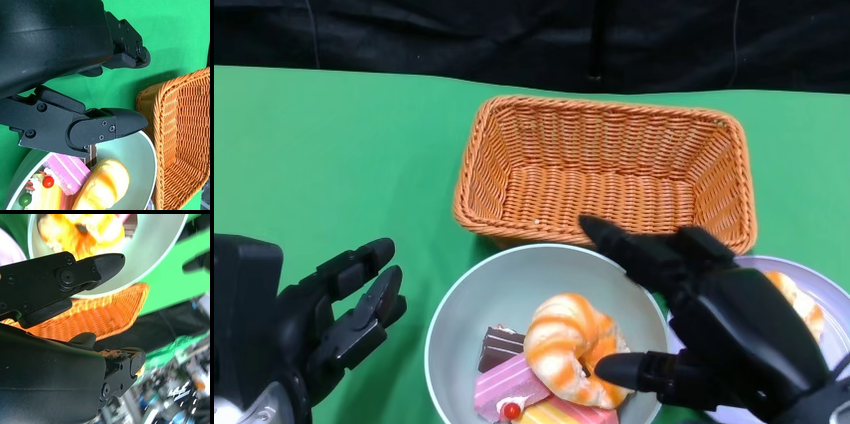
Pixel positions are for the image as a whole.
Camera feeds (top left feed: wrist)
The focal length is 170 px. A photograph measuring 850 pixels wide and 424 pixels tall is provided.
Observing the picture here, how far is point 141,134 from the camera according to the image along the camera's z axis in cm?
23.6

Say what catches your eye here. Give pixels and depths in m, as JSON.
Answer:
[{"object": "bowl", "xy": [151, 168], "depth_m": 0.261}]

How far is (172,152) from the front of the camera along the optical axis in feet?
1.414

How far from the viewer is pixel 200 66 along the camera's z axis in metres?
0.433

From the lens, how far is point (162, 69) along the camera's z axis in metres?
0.355

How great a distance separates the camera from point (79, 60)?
86mm

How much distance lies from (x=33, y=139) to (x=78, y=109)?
0.035 m

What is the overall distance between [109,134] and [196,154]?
1.209 feet

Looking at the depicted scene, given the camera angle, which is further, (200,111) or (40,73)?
(200,111)

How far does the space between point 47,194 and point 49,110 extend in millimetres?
158

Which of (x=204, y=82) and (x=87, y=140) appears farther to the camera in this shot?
(x=204, y=82)

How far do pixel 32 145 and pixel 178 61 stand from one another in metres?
0.362

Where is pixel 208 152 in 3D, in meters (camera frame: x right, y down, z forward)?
(0.244, 0.113, 0.387)

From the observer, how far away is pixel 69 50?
0.264 ft

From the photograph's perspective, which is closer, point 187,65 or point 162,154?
point 162,154

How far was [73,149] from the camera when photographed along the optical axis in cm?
12.4

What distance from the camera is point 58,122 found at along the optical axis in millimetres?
116

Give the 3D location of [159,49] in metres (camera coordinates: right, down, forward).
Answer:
(0.109, -0.111, 0.338)
